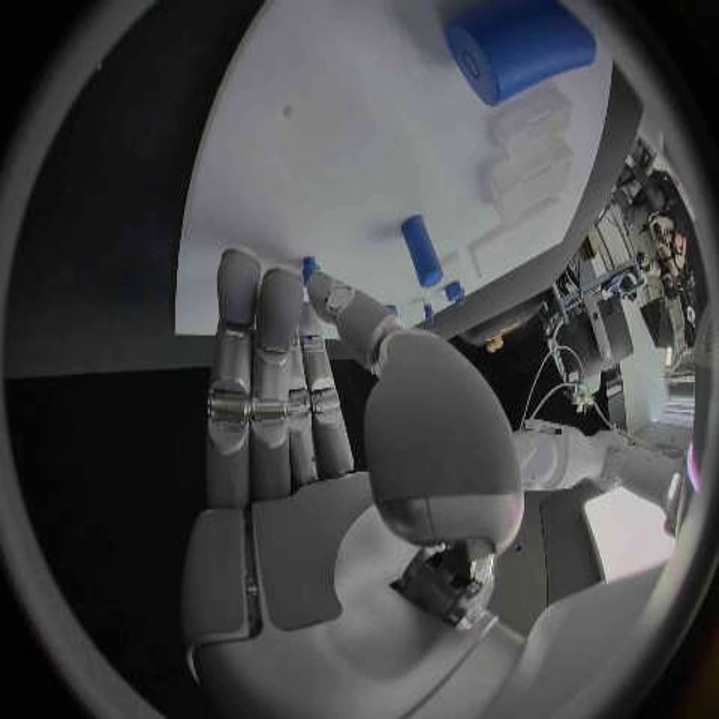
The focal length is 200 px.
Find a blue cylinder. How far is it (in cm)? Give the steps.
Position in the image: (427, 268)
Edges: (410, 217), (433, 285)
Apparent span = sqrt((433 - 410)^2 + (285 - 217)^2) = 72 px
Actual span: about 4.3 cm
Depth = focal length * actual span / apparent span = 200 * 4.3 / 72 = 11.9 cm
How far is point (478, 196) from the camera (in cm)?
12.1
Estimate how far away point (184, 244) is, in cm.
8.5
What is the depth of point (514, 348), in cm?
248.4
